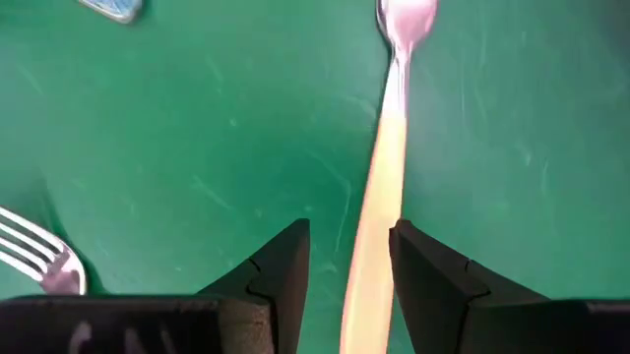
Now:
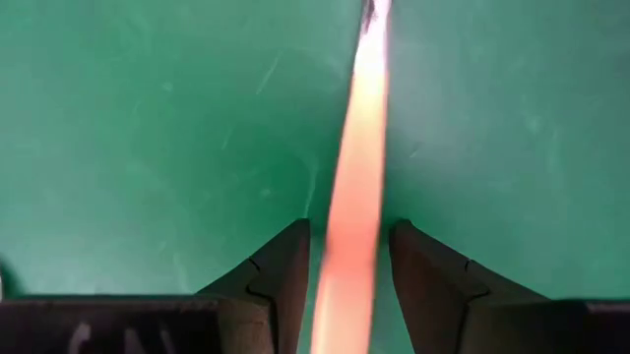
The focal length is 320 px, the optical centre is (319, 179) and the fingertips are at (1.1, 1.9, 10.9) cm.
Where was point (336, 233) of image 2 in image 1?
[363, 241]
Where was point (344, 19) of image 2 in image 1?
[375, 73]
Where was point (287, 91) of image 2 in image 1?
[330, 127]
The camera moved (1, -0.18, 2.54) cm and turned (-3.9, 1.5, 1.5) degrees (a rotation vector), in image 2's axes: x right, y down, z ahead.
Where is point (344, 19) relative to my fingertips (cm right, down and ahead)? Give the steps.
In image 1: (375, 73)
Lens distortion: small
Without the rotation = (375, 73) rotated by (3.9, -1.5, -1.5) degrees = (365, 47)
Disparity in y = 47 - 19 = 28 px
Pixels from centre = 47 - 179 = -132 px
Depth = (focal length * move down - pixels from centre * move ahead) / disparity = (320 * (-0.18) - (-132) * 2.54) / 28 = (-57.6 - (-335.28)) / 28 = 277.68 / 28 = 9.9 cm
Right of the camera = (x - centre x) * depth / focal length = (344 - 319) * 9.9 / 320 = 0.8 cm
Down from the camera = (y - centre y) * depth / focal length = (19 - 179) * 9.9 / 320 = -5.0 cm
Offset = (right, down, depth) - fingertips = (0.8, -5.0, 9.9) - (1.1, 1.9, 10.9) = (-0.3, -6.9, -1.0) cm
Between the fingers? no
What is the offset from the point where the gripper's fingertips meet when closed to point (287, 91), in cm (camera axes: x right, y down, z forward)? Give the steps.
In image 1: (330, 127)
Lens distortion: small
Without the rotation = (330, 127) rotated by (3.9, -1.5, -1.5) degrees = (320, 104)
Disparity in x = 320 - 287 = 33 px
Pixels from centre = 320 - 319 = 1 px
Depth = (focal length * move right - pixels from centre * move ahead) / disparity = (320 * 1 - 1 * 2.54) / 33 = (320 - 2.54) / 33 = 317.46 / 33 = 9.6 cm
Right of the camera = (x - centre x) * depth / focal length = (287 - 319) * 9.6 / 320 = -1.0 cm
Down from the camera = (y - centre y) * depth / focal length = (91 - 179) * 9.6 / 320 = -2.6 cm
Offset = (right, down, depth) - fingertips = (-1.0, -2.6, 9.6) - (1.1, 1.9, 10.9) = (-2.1, -4.5, -1.3) cm
Between the fingers? no
